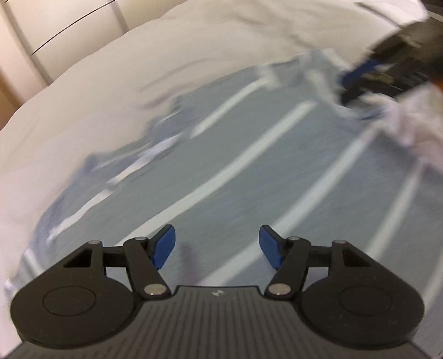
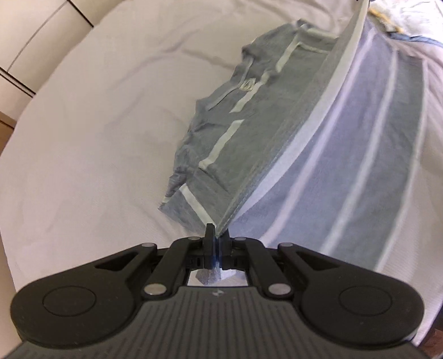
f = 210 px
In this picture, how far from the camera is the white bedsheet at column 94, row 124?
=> Its depth is about 40 cm.
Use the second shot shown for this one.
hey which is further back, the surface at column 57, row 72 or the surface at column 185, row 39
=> It's the surface at column 57, row 72.
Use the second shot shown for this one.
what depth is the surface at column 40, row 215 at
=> Looks like 36 cm.
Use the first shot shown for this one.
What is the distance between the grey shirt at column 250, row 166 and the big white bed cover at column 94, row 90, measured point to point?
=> roughly 42 cm
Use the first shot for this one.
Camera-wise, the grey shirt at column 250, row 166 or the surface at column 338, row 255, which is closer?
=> Closer: the surface at column 338, row 255
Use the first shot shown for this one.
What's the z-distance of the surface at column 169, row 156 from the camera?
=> It's about 23 cm away.
